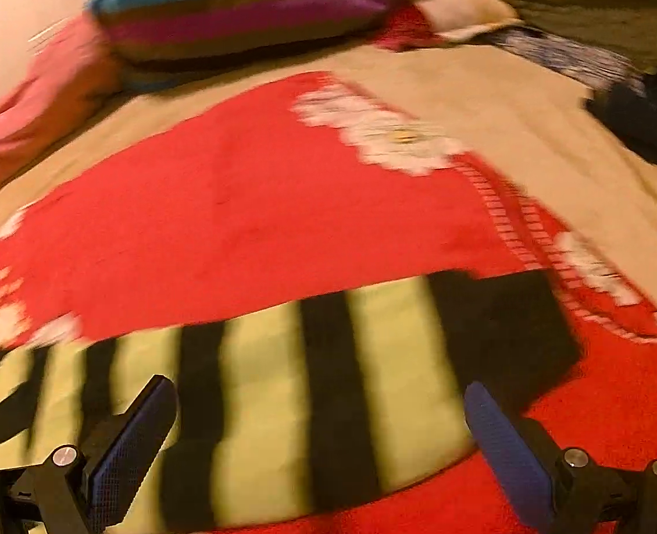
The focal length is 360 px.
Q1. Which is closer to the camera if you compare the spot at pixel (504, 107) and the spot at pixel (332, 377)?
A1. the spot at pixel (332, 377)

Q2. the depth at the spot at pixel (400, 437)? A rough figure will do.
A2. around 6 in

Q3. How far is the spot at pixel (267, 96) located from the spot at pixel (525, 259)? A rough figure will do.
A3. around 15 in

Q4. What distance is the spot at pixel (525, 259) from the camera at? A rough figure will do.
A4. around 10 in

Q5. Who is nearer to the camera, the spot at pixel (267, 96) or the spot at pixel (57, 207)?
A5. the spot at pixel (57, 207)

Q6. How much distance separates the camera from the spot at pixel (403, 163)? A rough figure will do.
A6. around 13 in

